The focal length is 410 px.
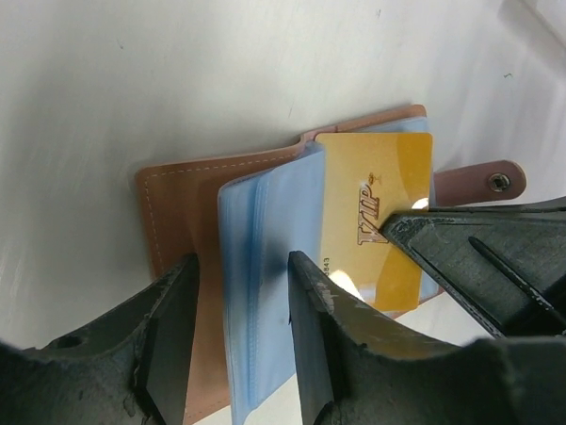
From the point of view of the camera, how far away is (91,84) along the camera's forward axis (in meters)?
0.12

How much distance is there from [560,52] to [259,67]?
25.8 cm

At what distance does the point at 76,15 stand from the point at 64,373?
0.11m

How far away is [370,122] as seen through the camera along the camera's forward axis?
19.6cm

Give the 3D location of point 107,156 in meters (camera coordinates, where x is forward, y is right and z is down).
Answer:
(0.128, -0.057, -0.018)

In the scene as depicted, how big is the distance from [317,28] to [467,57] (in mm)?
112

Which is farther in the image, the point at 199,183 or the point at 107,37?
the point at 199,183

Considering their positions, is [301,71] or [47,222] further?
[301,71]

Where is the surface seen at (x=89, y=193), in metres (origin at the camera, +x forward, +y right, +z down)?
(0.126, -0.062, -0.006)

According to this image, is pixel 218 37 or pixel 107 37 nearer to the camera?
pixel 107 37

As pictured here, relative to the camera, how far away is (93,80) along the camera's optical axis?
121mm

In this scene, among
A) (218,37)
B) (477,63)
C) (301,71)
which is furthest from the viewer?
(477,63)

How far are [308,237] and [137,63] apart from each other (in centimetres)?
9.3

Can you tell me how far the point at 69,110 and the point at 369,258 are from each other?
0.14 m

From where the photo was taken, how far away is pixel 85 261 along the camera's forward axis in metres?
0.13

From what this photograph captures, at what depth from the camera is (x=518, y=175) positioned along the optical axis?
0.21 metres

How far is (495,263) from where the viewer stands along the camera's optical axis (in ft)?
0.60

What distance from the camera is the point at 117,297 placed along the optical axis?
137 millimetres

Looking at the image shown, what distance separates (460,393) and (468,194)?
0.20 metres

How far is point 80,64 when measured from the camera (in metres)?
0.12

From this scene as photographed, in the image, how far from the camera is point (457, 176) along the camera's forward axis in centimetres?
22.7

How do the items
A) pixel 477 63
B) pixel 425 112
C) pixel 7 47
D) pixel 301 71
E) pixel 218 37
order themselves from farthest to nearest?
1. pixel 477 63
2. pixel 425 112
3. pixel 301 71
4. pixel 218 37
5. pixel 7 47

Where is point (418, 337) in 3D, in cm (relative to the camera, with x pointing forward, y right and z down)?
(7.7, 2.5, 2.3)
